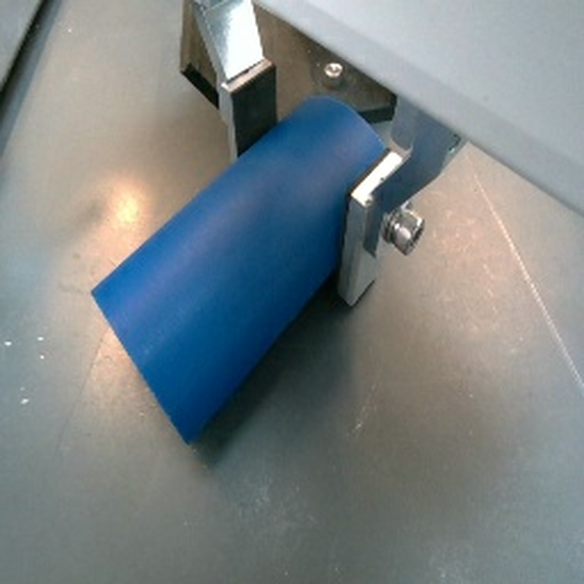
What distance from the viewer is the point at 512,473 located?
108 mm

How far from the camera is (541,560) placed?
0.097 meters

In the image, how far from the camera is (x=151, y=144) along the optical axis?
19.2cm

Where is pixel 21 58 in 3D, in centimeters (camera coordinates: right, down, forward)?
(-18.2, -12.1, 24.3)

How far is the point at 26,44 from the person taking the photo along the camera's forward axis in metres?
0.251

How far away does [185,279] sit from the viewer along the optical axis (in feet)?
0.373

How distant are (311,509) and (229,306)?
53 mm

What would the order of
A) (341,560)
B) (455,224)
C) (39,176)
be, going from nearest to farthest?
(341,560) < (455,224) < (39,176)

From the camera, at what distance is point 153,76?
0.222 metres

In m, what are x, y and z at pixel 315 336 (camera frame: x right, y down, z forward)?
(0.011, 0.013, 0.133)

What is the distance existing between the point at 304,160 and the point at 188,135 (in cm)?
8.8

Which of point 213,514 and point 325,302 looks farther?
point 325,302

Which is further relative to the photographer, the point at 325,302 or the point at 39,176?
the point at 39,176

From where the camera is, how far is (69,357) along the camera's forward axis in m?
0.136

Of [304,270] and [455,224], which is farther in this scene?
[455,224]

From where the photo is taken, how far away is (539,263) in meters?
0.141

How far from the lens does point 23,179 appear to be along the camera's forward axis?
18.6 centimetres

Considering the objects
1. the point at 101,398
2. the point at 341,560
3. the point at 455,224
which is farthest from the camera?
the point at 455,224

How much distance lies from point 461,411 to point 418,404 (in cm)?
1.4

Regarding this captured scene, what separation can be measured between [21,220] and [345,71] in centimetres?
17.7

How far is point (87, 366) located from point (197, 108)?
0.125m

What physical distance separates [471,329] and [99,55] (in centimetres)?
25.8

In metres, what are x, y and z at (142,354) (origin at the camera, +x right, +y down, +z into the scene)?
(-0.043, 0.014, 0.106)
